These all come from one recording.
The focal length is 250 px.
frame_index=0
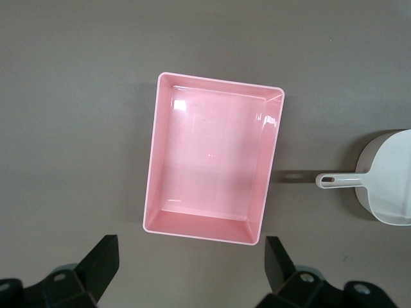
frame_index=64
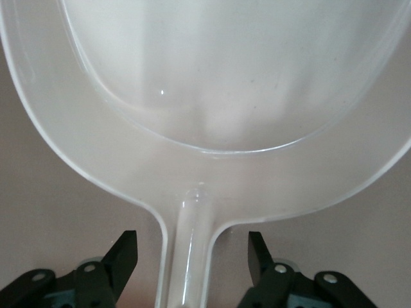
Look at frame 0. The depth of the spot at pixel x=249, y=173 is 59.2 centimetres.
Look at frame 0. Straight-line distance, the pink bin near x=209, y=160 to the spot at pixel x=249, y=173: 10.0 centimetres.
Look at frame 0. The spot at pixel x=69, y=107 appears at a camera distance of 56.8 centimetres.
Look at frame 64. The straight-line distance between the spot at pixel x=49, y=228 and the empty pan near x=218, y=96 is 20.8 centimetres.
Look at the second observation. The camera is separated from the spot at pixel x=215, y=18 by 14.7 centimetres.
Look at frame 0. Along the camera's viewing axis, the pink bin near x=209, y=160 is 58.8 centimetres out.
